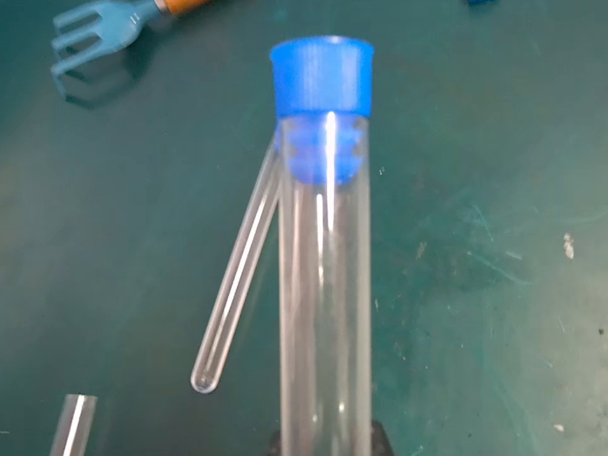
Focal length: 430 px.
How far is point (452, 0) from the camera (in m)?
0.299
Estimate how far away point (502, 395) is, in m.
0.190
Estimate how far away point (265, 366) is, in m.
0.221
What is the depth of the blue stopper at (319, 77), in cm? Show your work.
Physical size: about 1.7 cm
Edge pixels: (274, 78), (371, 76)
Size in pixels = sqrt((371 - 274)^2 + (78 - 76)^2) = 97 px
Depth = focal length * physical size / size in pixels = 430 * 1.7 / 97 = 7.5 cm
